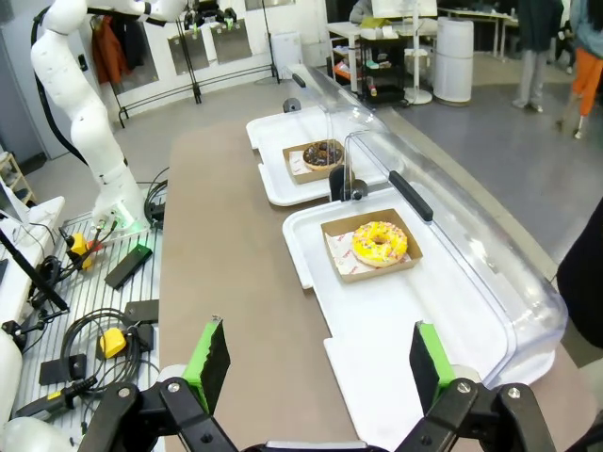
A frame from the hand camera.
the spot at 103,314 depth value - 70.7 cm
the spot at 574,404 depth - 32.9 cm
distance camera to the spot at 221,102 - 351.4 cm
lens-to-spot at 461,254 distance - 31.9 cm
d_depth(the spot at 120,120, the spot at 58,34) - 303.7 cm
